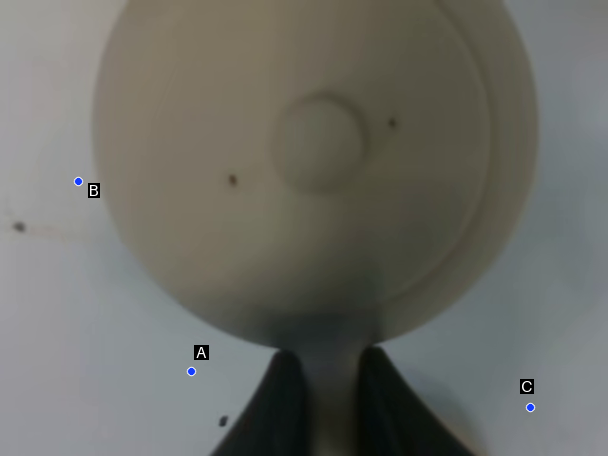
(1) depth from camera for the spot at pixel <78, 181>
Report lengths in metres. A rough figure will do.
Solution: 0.17 metres
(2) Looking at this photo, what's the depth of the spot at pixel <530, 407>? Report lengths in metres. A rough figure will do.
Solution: 0.24 metres
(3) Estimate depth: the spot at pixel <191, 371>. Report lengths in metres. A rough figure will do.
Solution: 0.20 metres
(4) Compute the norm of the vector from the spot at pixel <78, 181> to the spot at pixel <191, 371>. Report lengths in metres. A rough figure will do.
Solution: 0.07 metres
